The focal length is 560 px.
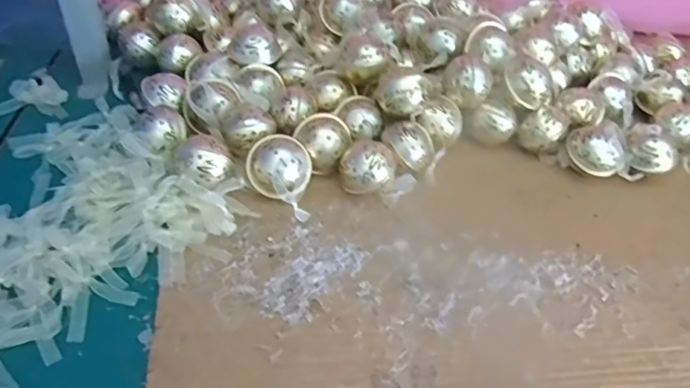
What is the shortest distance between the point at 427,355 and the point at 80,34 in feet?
1.687

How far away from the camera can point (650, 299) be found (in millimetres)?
517

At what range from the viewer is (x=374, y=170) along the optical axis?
546mm

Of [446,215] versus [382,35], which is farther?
[382,35]

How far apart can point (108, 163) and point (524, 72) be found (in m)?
0.443

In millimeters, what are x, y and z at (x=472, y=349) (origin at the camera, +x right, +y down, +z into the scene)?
(104, 126, 458)

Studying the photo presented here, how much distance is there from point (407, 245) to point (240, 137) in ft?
0.649

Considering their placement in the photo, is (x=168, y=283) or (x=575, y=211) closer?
(x=168, y=283)

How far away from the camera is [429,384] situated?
0.437m

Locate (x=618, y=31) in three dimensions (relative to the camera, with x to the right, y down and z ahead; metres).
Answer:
(0.370, -0.220, 0.765)

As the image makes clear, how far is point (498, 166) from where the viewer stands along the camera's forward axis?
0.627 metres

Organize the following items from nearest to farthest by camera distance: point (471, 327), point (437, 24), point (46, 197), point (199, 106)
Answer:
point (471, 327), point (46, 197), point (199, 106), point (437, 24)

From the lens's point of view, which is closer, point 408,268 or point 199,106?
point 408,268

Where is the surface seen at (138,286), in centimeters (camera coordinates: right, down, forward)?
(-17.4, 7.8, 47.6)

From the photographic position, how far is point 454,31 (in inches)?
25.79

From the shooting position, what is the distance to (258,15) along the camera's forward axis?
27.67 inches

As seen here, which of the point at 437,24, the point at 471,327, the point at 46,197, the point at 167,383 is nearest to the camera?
the point at 167,383

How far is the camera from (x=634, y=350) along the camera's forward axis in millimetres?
476

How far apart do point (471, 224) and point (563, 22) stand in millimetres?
309

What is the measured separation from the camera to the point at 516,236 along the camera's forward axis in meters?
0.554

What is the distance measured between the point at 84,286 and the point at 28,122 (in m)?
0.251

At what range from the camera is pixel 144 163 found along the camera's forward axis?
1.770 ft

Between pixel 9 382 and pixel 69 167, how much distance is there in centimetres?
22.6
